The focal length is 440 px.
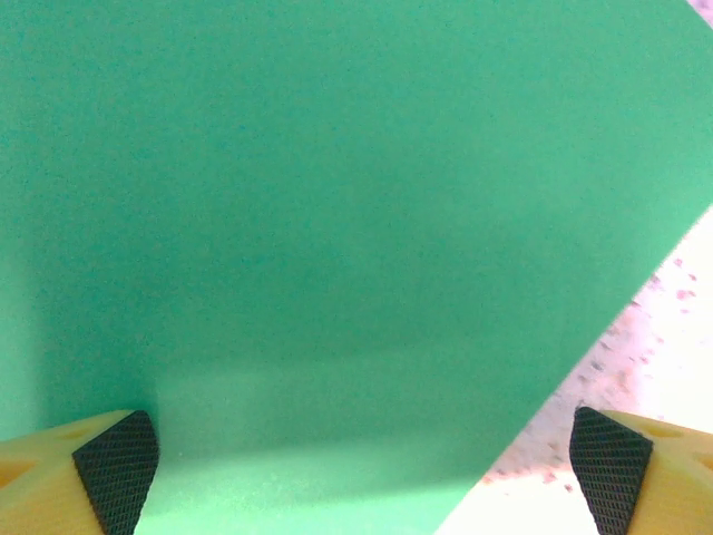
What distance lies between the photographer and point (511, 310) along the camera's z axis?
0.330 ft

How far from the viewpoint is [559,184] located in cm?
9.9

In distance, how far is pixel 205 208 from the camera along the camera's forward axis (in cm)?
9.2

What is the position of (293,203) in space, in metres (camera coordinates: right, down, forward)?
(-0.014, -0.015, 0.094)

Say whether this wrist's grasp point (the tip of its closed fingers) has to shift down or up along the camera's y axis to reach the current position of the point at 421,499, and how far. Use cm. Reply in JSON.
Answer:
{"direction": "down", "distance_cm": 1.9}

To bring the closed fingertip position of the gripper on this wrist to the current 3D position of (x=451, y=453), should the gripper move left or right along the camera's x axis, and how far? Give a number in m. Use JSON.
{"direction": "right", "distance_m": 0.021}

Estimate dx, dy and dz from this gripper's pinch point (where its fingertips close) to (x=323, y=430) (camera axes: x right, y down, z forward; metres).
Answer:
(-0.009, 0.001, 0.005)

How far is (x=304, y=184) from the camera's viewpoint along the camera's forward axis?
0.307 feet

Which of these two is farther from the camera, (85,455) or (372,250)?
(372,250)

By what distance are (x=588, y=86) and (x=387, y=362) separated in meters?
0.078

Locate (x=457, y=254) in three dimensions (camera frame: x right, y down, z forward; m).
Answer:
(0.022, -0.004, 0.098)

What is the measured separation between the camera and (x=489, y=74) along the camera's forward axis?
0.314 feet

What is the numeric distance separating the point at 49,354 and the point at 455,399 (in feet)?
0.292

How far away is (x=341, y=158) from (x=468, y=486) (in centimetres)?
8.1

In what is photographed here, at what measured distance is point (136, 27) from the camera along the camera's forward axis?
0.288 feet

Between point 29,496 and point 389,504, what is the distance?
0.233 feet

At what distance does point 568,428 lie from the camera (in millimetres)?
104

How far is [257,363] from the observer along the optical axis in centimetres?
9.6

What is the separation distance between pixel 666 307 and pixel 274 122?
0.101 metres

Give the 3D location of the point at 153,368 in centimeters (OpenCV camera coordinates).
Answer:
(-4.4, 2.1, 9.4)

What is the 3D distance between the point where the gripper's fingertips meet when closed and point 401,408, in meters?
0.011

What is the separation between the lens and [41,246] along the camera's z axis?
3.52 inches

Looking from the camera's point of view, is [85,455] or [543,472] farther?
[543,472]

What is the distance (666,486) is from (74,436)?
100 millimetres
